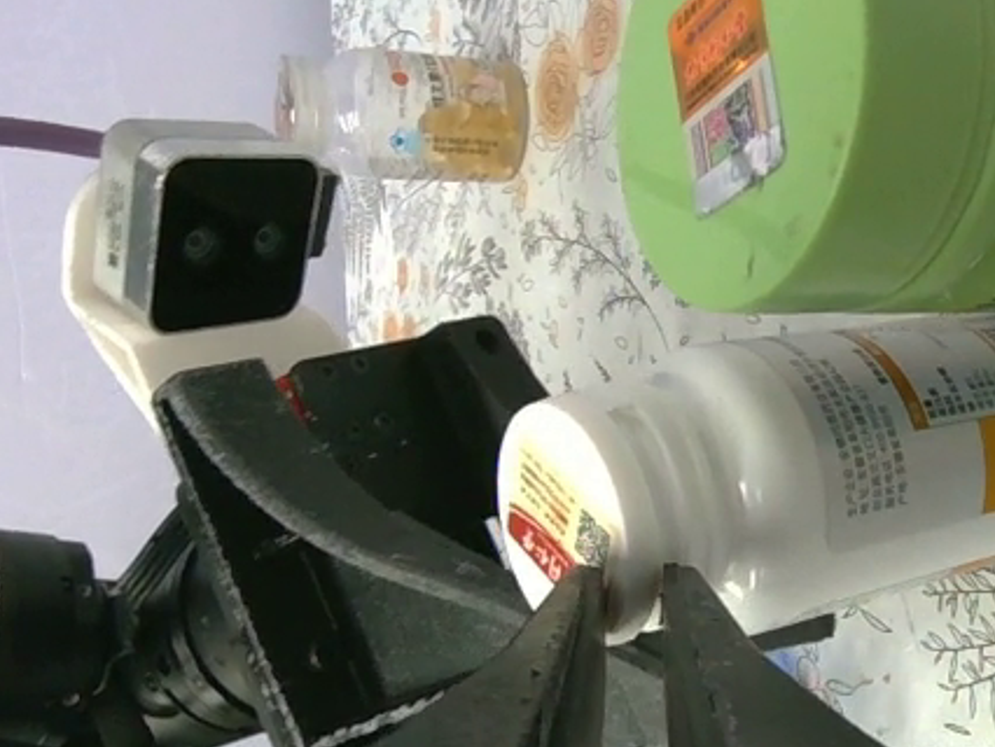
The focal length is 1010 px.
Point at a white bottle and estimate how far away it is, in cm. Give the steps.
Pixel: (818, 465)
Opposite edges: (791, 337), (827, 607)
Size in the image = √((827 − 791)² + (607 − 337)²) = 272 px
True size ≈ 4.5 cm
Distance = focal length × true size / size in the image = 1010 × 4.5 / 272 = 16.7 cm
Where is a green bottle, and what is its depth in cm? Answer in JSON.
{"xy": [977, 103], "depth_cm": 10.0}
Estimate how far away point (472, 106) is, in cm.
40.7
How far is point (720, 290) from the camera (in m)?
0.116
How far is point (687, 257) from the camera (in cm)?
12.2
